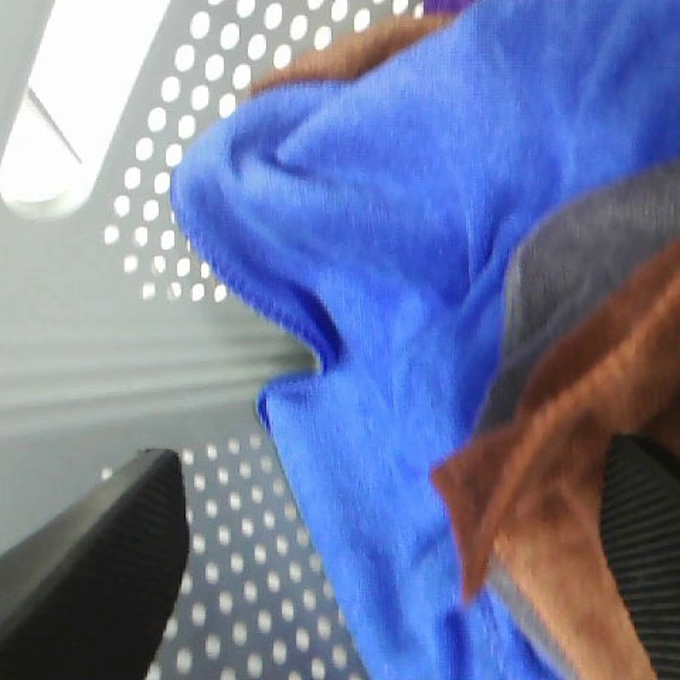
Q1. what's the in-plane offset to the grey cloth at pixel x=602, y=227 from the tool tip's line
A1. Right 54 mm; up 30 mm.

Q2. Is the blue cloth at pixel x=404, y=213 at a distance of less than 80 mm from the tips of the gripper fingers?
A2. No.

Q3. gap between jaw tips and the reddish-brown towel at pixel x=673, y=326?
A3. Around 59 mm.

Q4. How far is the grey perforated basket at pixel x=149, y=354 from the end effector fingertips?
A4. Around 164 mm.

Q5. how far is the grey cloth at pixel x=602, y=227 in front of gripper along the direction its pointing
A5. Around 65 mm.

